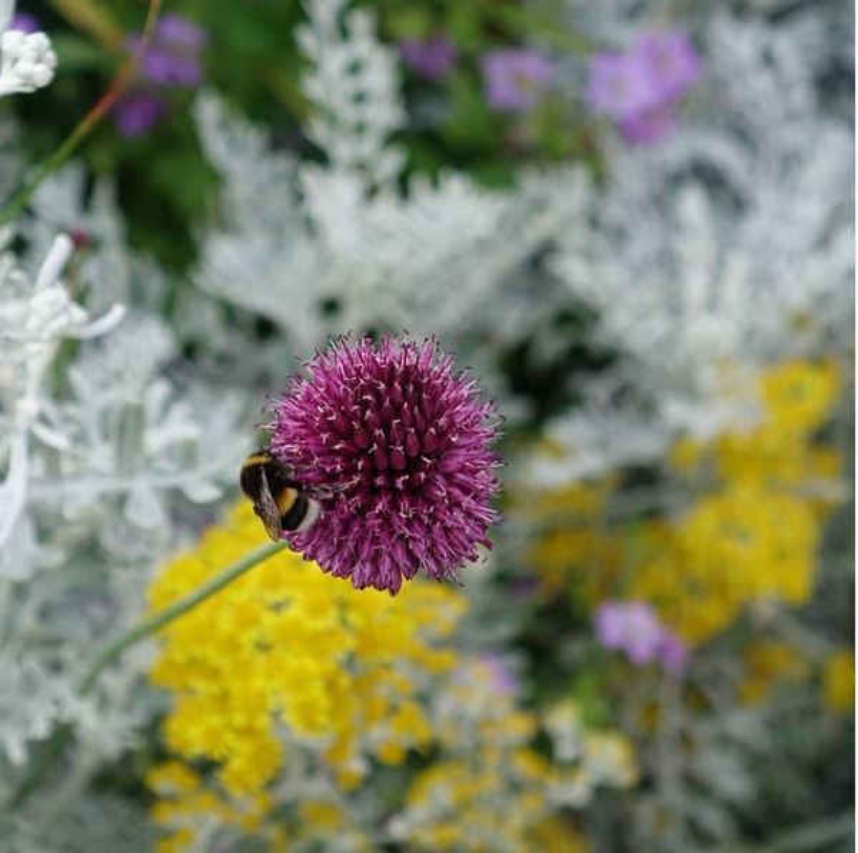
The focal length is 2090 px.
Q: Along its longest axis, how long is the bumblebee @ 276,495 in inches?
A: 0.5 inches
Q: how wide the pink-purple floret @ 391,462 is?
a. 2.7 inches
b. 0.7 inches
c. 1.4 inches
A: c. 1.4 inches
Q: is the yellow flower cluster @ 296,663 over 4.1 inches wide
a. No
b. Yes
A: a. No
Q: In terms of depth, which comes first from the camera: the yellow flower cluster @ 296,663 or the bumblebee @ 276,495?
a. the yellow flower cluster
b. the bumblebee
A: b. the bumblebee
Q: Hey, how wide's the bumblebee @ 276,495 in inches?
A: 0.3 inches
